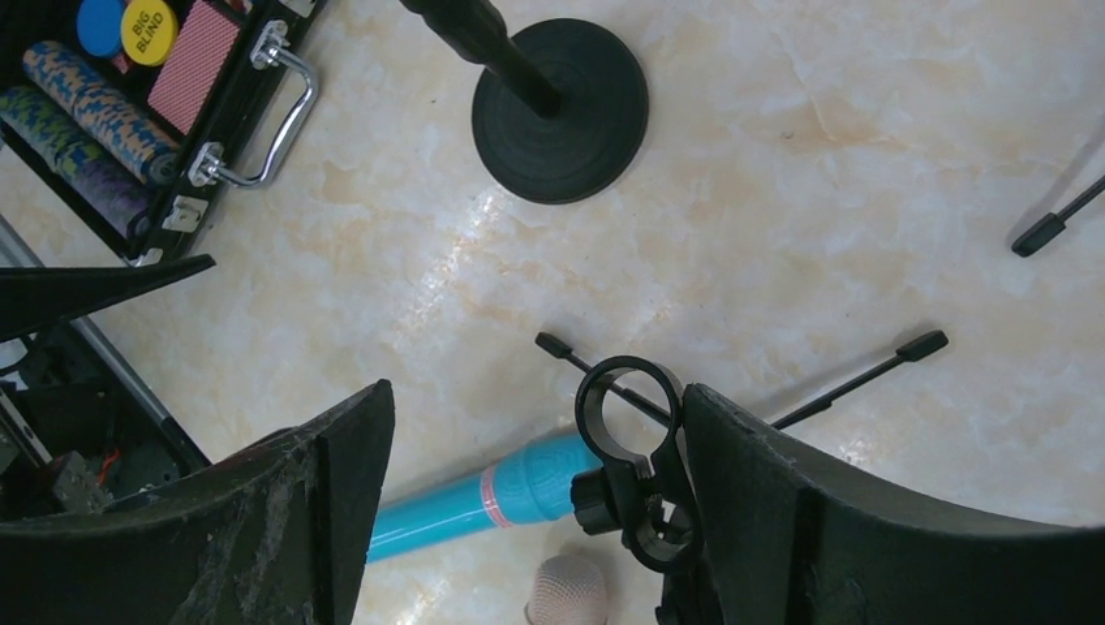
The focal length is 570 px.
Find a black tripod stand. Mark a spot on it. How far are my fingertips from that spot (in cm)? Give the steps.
Where the fingertips would meet: pixel (537, 394), depth ~ 14.9 cm
Black tripod stand: pixel (562, 90), depth ~ 32.9 cm
Ahead = object depth - fingertip depth = 32.9 - 14.9 = 18.0 cm
Right of the fingertips ~ 0.9 cm
Down from the fingertips ~ -15.3 cm
Distance = sqrt(ahead**2 + right**2 + down**2) = sqrt(18.0**2 + 0.9**2 + (-15.3)**2) = 23.6 cm
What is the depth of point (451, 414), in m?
0.377
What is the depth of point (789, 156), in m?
0.309
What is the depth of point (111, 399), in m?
0.462
